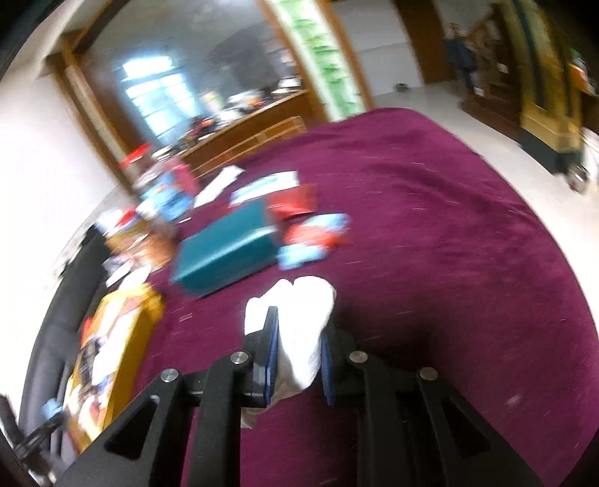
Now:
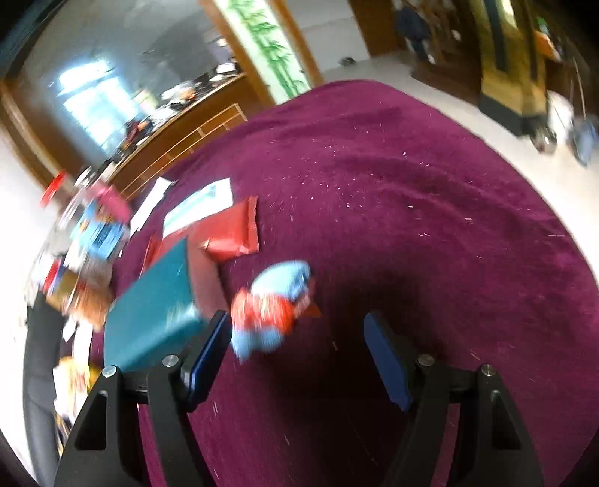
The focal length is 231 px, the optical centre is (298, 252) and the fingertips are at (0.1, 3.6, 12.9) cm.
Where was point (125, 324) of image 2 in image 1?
[203, 244]
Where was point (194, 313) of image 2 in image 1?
[263, 233]
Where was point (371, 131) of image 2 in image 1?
[398, 147]
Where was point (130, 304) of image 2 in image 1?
[210, 232]
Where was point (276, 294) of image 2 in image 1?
[323, 227]
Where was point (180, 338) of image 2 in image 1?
[249, 249]
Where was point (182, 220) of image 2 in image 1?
[249, 195]
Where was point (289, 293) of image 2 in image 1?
[333, 228]
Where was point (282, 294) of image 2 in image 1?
[329, 227]
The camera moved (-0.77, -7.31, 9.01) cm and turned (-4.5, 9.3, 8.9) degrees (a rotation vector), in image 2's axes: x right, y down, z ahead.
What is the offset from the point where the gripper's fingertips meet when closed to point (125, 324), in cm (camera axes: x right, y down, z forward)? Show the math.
In image 1: (203, 244)
Lens distortion: too large to triangulate
Depth by eye: about 15.9 cm
Right of the camera: about -15.7 cm
Down from the camera: about 6.5 cm
From the fingertips = (right, down, depth) - fingertips = (-15.7, 6.5, 15.9) - (0.1, 3.6, 12.9) = (-15.8, 2.9, 3.0) cm
Is that point where the fingertips would close? no
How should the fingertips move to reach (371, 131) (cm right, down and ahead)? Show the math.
In image 1: (398, 147)
Lens distortion: too large to triangulate
Depth by eye: about 25.7 cm
Right of the camera: about 9.4 cm
Down from the camera: about -15.6 cm
From the fingertips = (right, down, depth) - fingertips = (9.4, -15.6, 25.7) - (0.1, 3.6, 12.9) = (9.3, -19.2, 12.8) cm
Is that point where the fingertips would close? no
